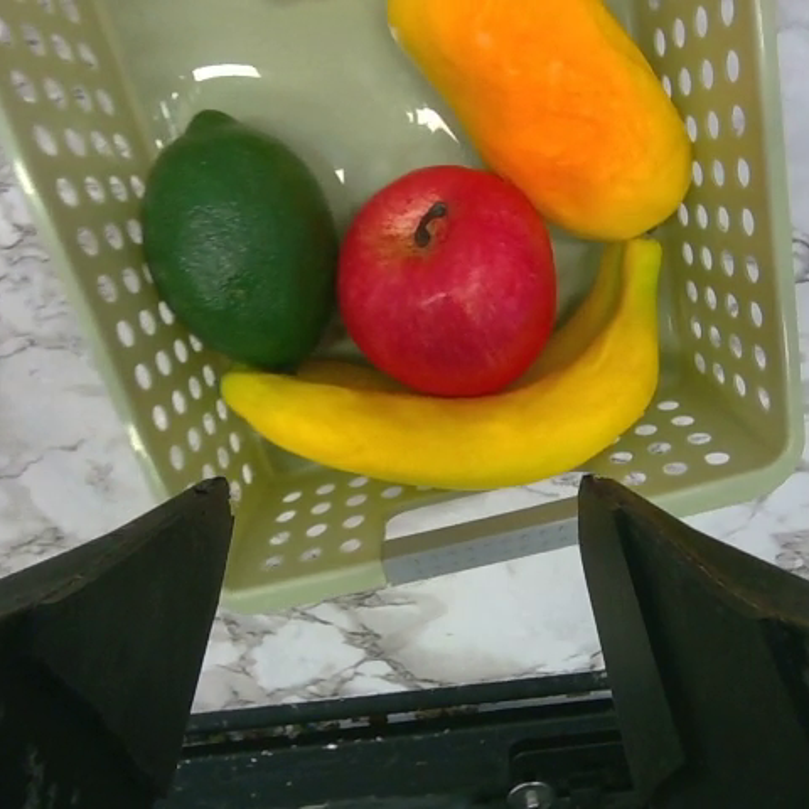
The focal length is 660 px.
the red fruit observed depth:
7.9 in
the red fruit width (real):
2.8 in
